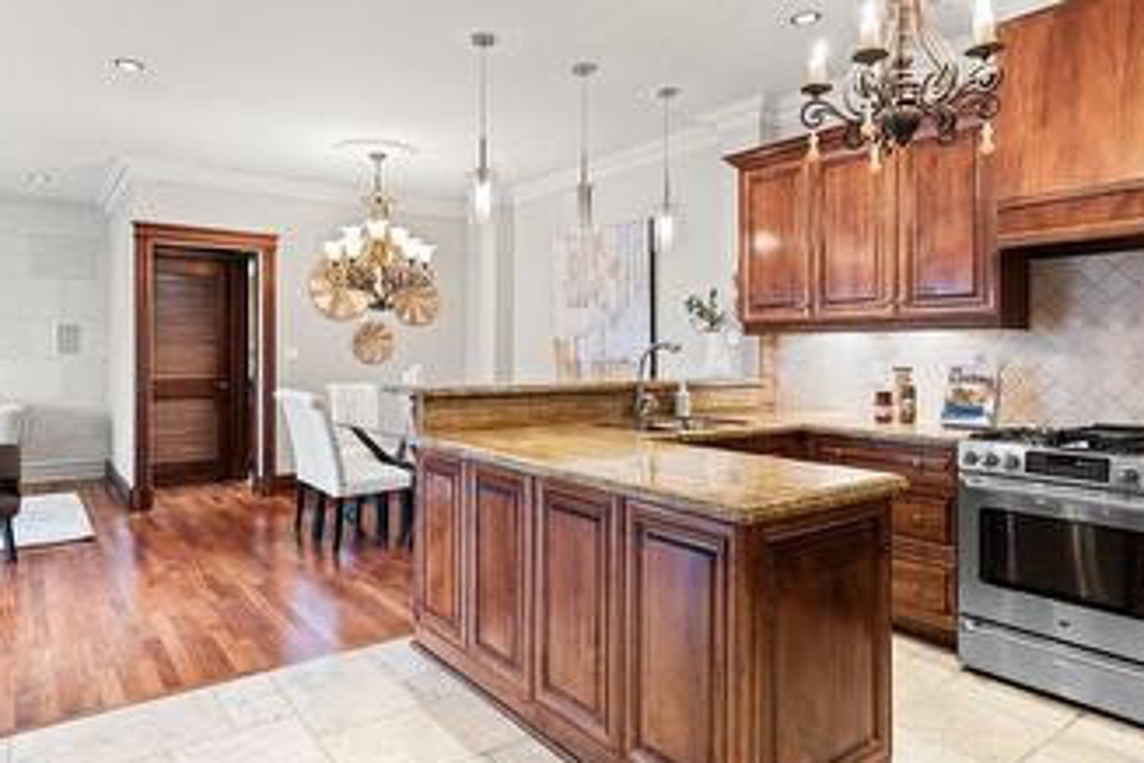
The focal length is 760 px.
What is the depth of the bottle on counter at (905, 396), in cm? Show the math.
Opposite edges: (905, 366), (906, 426)
True size ~ 29.9 cm
Apparent size = sqrt((906 - 905)**2 + (426 - 366)**2) = 60 px
Depth = focal length * true size / apparent size = 760 * 29.9 / 60 = 378.7 cm
